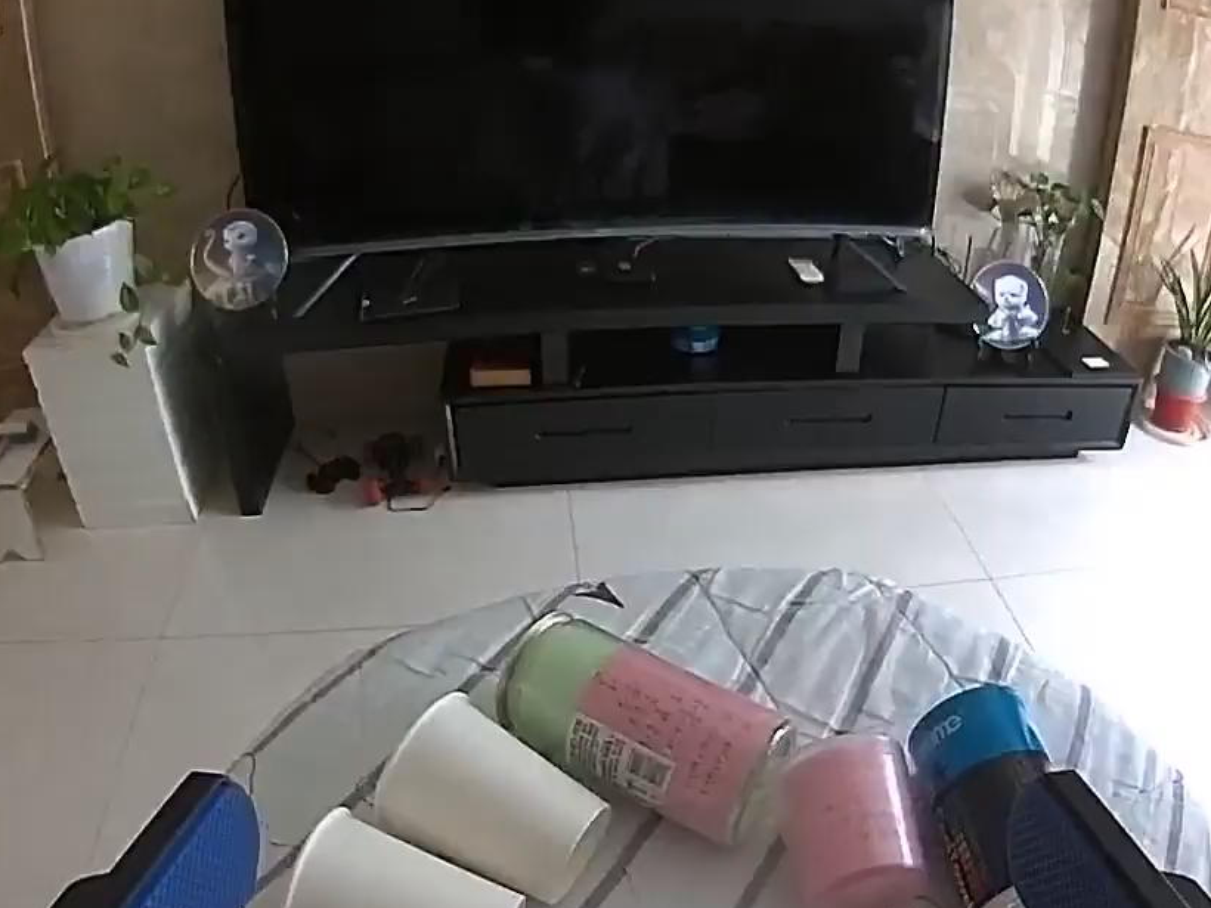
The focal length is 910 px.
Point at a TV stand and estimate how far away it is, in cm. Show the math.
Pixel: (864, 368)
Edge pixels: (659, 241), (676, 475)
Size in pixels = sqrt((676 - 659)**2 + (475 - 241)**2) = 235 px
Physical size ~ 50.0 cm
Depth = focal length * physical size / size in pixels = 910 * 50.0 / 235 = 193.6 cm
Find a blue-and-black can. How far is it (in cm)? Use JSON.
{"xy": [979, 747], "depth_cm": 38.6}
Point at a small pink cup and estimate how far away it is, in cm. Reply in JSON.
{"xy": [848, 814], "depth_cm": 36.4}
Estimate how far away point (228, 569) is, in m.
1.675
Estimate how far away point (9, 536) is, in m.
1.649
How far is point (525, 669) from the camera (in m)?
0.430
